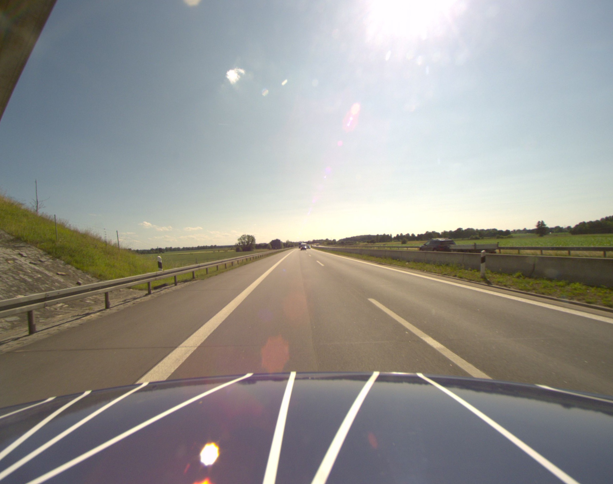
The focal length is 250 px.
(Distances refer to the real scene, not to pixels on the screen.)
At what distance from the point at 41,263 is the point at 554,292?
65.7ft

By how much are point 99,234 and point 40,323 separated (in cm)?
1332

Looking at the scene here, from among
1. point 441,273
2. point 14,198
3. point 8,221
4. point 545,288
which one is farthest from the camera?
point 14,198

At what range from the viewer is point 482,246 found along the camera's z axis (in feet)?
62.5

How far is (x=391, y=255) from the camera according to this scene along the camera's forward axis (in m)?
21.2

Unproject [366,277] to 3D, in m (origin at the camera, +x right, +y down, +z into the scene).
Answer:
(2.89, 1.75, 12.11)

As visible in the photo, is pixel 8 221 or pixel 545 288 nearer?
pixel 545 288

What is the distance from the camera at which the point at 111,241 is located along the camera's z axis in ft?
57.1

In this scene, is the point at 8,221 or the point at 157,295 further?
the point at 8,221

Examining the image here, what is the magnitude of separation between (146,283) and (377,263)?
54.6 ft

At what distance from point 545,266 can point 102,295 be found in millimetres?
13234

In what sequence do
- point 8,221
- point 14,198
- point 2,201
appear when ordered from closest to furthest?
point 8,221
point 2,201
point 14,198

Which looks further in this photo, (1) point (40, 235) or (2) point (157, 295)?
(1) point (40, 235)

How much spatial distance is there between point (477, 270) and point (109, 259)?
64.9 ft

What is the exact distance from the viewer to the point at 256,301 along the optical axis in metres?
7.34

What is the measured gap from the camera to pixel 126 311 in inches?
262

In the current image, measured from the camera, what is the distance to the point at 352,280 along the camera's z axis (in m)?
11.3

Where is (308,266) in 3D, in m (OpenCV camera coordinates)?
(0.08, 1.92, 18.84)

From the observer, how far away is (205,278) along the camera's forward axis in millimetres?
13411

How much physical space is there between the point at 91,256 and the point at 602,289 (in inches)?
806

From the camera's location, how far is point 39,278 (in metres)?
9.81

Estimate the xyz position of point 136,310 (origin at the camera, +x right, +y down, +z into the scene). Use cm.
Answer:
(-475, 191, 655)

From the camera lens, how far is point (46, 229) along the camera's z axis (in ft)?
45.3
